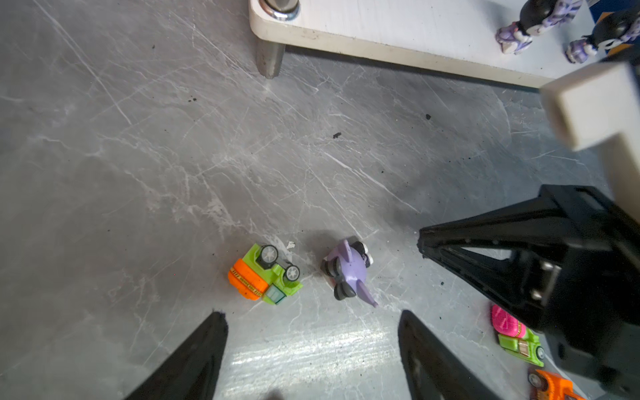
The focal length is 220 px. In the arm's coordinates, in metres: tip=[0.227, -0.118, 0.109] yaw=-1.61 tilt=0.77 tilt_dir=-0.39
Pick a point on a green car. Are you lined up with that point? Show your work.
Green car: at (525, 347)
Going straight down, the gripper lands at: (277, 296)
Gap right in the picture ≈ 0.251 m
Gap up in the picture ≈ -0.059 m
Picture right, in the arm's axes = (cos(yaw), sin(yaw)) = (cos(-1.61), sin(-1.61)) = (-0.039, -0.999)
Picture up, in the arm's axes = (-sin(yaw), cos(yaw)) = (0.999, -0.039)
Move = gap right · picture right + gap up · picture up = 0.251 · (-0.039, -0.999) + (-0.059) · (0.999, -0.039) = (-0.069, -0.248) m
Goal = tip + move = (0.227, -0.118) + (-0.069, -0.248) = (0.158, -0.366) m
Distance to move = √((-0.069)² + (-0.248)²) = 0.257 m
Lined up (within 0.02 m)? 0.257 ≥ 0.02, so no
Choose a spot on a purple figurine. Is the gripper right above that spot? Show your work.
Purple figurine: at (347, 261)
Going straight down, the gripper lands at: (277, 296)
Gap right in the picture ≈ 0.051 m
Gap up in the picture ≈ 0.022 m
Picture right, in the arm's axes = (cos(yaw), sin(yaw)) = (cos(-1.61), sin(-1.61)) = (-0.039, -0.999)
Picture up, in the arm's axes = (-sin(yaw), cos(yaw)) = (0.999, -0.039)
Move = gap right · picture right + gap up · picture up = 0.051 · (-0.039, -0.999) + 0.022 · (0.999, -0.039) = (0.020, -0.052) m
Goal = tip + move = (0.227, -0.118) + (0.020, -0.052) = (0.247, -0.170) m
Distance to move = √(0.020² + (-0.052)²) = 0.056 m
Lined up (within 0.02 m)? 0.056 ≥ 0.02, so no
